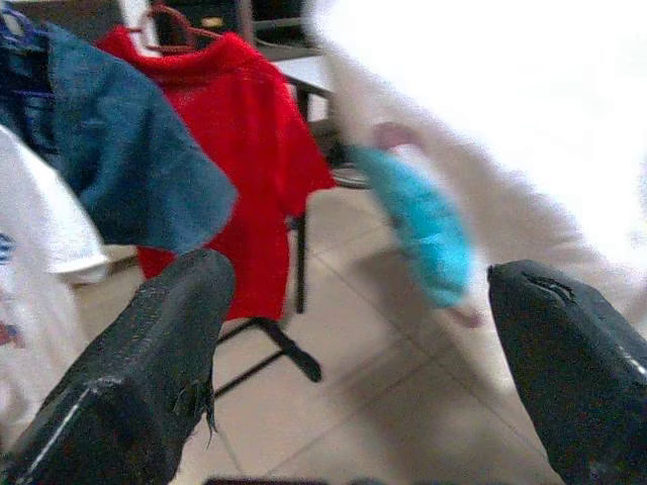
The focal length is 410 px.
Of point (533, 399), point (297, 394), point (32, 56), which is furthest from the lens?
point (297, 394)

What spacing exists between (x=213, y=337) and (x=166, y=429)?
0.94 inches

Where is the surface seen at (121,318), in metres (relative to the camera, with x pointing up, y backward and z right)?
(-0.013, -0.068, -0.034)

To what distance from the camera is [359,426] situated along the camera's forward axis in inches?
34.74

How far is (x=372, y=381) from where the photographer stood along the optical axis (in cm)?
96.4

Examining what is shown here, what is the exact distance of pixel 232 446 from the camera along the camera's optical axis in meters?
0.851

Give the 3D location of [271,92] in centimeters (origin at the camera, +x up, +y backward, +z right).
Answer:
(21.9, -60.1, -8.2)

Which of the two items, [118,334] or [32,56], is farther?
[32,56]

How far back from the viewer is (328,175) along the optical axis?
68.0 cm

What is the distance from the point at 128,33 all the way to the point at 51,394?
25.42 inches

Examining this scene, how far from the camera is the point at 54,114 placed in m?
0.478

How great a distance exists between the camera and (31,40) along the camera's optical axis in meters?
0.453

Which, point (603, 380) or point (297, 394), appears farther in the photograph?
point (297, 394)

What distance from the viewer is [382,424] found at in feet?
2.916

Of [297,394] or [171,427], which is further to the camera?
[297,394]

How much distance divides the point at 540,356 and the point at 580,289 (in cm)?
1.5

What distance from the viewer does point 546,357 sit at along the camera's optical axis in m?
0.076

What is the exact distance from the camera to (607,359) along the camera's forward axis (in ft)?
0.207

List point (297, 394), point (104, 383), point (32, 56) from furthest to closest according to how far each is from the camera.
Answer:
point (297, 394) > point (32, 56) > point (104, 383)

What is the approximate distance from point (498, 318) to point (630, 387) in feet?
0.115

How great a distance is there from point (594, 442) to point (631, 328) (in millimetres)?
19

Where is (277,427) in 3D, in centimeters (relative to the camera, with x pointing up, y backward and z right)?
(-39.8, -87.9, -10.8)
